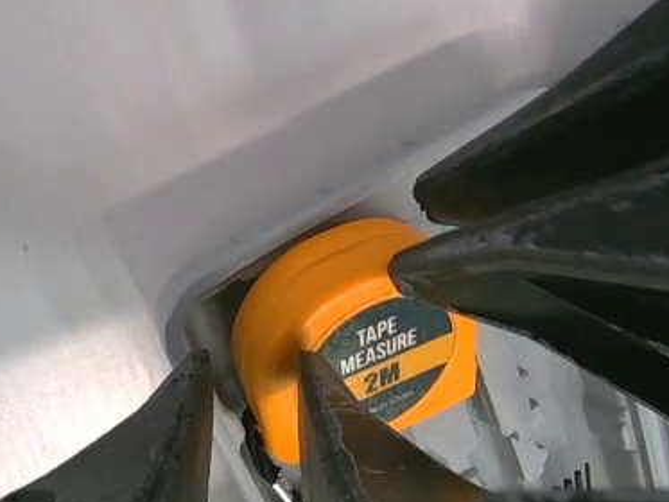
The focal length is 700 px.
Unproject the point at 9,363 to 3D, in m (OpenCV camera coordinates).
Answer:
(-0.076, 0.026, 0.156)

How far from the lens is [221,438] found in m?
0.182

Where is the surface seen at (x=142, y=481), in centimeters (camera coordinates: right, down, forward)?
(-2.2, 2.7, 7.8)

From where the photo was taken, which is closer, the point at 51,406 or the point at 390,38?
the point at 51,406

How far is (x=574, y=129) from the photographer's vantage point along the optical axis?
0.113 metres

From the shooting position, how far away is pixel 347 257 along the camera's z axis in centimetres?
15.8

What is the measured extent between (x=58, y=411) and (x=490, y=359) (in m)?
0.121

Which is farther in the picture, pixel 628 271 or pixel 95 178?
pixel 95 178

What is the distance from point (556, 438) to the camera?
22.9cm

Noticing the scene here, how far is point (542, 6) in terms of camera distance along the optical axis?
0.204m

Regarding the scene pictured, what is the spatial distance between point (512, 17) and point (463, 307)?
10.2 centimetres

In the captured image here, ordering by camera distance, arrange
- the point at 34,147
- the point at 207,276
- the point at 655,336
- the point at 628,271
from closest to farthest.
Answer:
the point at 628,271, the point at 655,336, the point at 34,147, the point at 207,276

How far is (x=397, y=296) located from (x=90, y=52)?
0.286 feet

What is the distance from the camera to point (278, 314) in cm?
15.3

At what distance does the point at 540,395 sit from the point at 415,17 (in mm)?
119

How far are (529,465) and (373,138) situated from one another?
115 mm

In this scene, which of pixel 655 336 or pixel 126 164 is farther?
pixel 126 164

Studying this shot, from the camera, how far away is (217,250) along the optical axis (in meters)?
0.174

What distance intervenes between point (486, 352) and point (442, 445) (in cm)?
3.0

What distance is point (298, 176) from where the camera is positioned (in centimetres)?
18.0

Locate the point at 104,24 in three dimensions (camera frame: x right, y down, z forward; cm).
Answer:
(-5.1, -5.0, 15.2)

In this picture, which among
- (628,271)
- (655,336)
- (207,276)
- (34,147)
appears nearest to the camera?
(628,271)

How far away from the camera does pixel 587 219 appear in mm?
96
